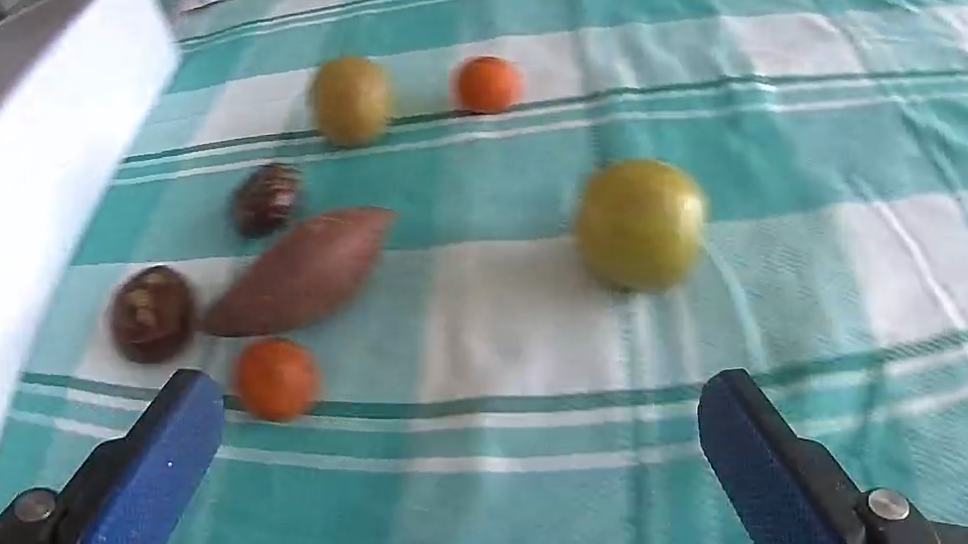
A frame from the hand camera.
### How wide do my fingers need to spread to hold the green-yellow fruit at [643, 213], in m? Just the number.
0.047

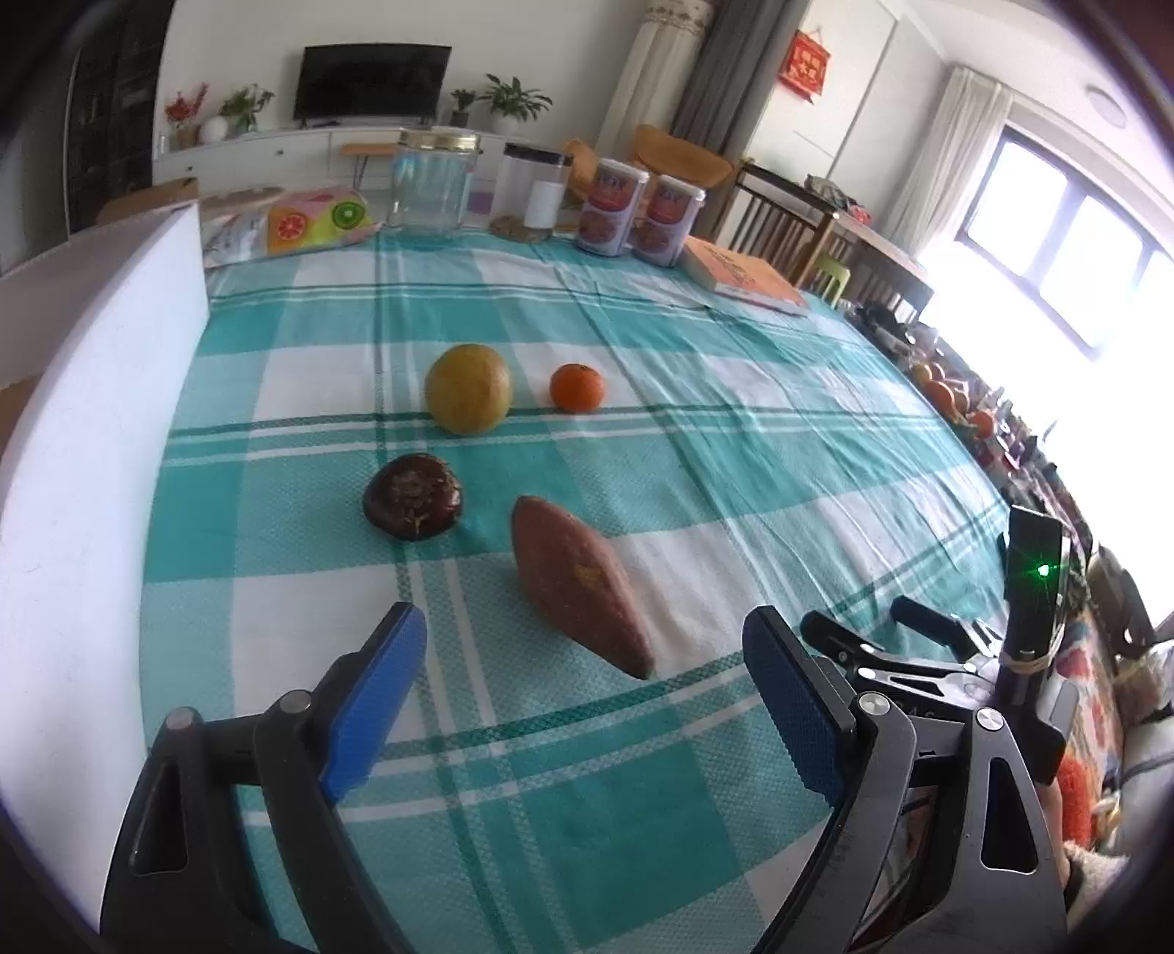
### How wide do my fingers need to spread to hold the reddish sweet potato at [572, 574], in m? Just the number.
0.038

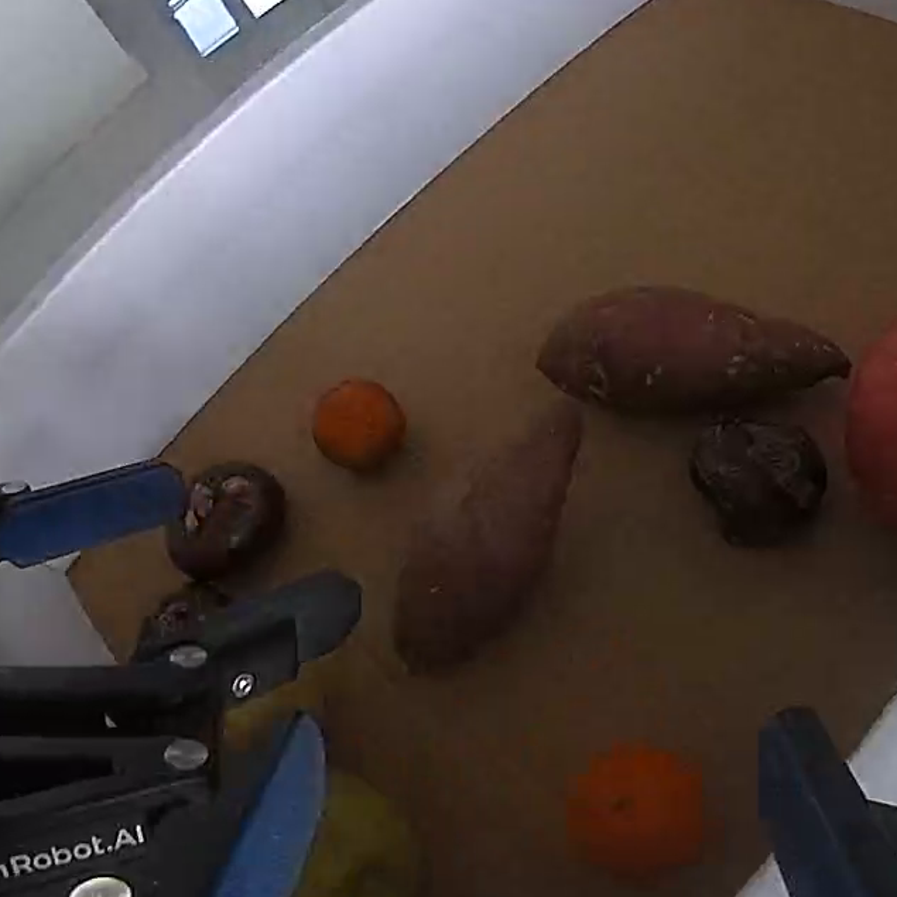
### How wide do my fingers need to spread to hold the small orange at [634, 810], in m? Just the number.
0.035

